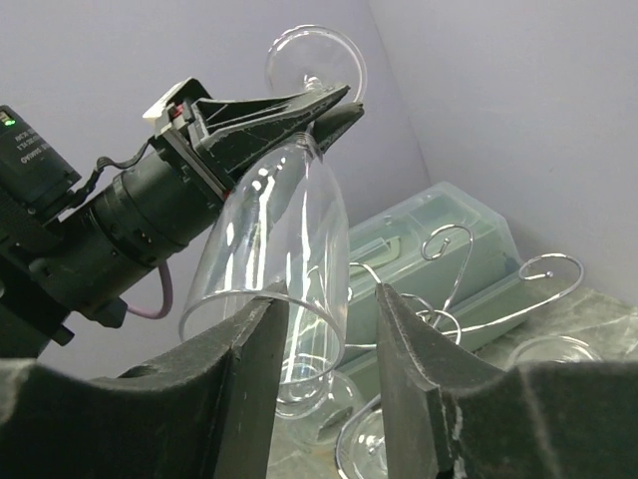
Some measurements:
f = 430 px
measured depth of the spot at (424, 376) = 71 mm
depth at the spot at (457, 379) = 70 mm
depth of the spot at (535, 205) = 704 mm
